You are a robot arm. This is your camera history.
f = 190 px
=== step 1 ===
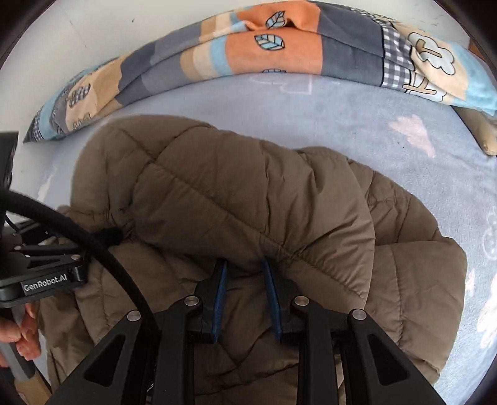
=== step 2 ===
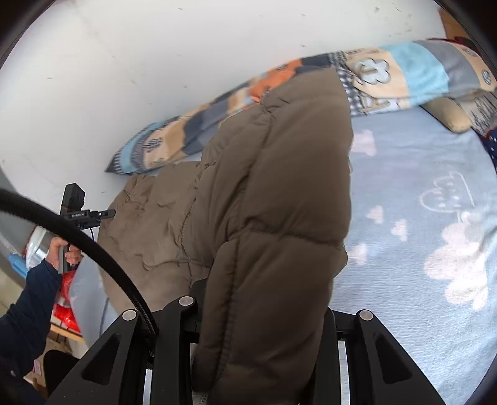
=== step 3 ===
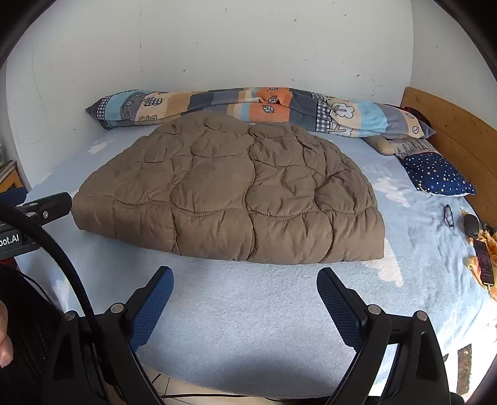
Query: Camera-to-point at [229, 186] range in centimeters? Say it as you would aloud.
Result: twenty-four centimetres
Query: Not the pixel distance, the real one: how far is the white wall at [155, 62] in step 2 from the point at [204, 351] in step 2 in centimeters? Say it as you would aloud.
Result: one hundred thirty-six centimetres
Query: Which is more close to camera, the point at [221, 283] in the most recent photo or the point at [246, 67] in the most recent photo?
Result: the point at [221, 283] in the most recent photo
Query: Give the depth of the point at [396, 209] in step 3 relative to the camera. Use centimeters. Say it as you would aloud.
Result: thirty-six centimetres
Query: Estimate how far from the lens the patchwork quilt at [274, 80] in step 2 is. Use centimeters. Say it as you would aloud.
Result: forty-five centimetres
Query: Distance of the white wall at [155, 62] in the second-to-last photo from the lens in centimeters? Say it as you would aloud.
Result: eighty-one centimetres
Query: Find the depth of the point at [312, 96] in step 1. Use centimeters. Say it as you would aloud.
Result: twenty-four centimetres
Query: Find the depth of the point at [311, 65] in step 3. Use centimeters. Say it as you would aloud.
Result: eighty-six centimetres
